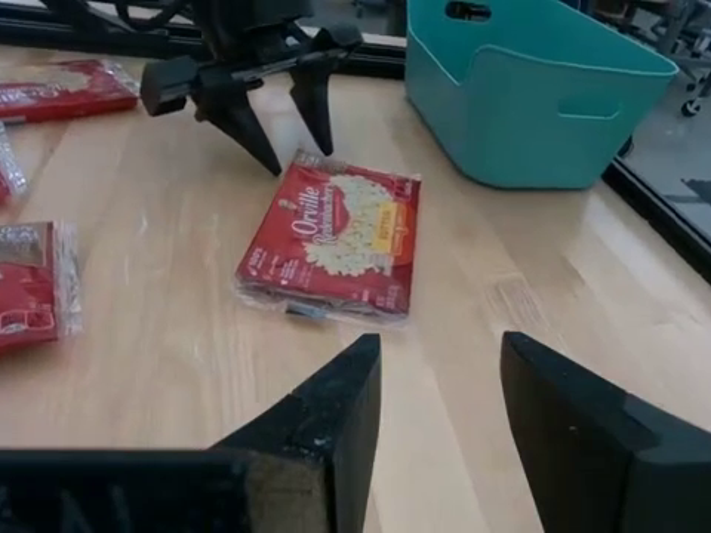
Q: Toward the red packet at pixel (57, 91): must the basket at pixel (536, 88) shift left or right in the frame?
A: left
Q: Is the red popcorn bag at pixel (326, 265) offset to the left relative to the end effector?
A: yep
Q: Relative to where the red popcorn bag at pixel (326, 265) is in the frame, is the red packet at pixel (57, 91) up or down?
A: up
